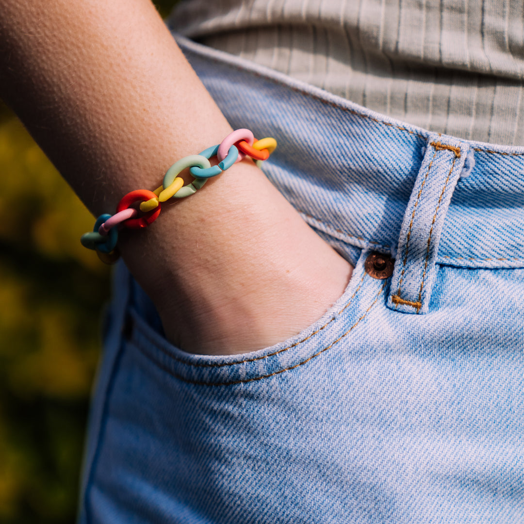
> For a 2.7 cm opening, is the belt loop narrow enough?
Yes
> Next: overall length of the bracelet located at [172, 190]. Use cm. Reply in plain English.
It's about 6.8 cm long.
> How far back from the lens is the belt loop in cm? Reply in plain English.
Close to 20.4 cm.
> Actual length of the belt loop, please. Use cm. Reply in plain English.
Best guess, 5.6 cm.
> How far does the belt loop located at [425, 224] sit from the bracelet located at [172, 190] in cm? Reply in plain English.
I'd say 7.9 cm.
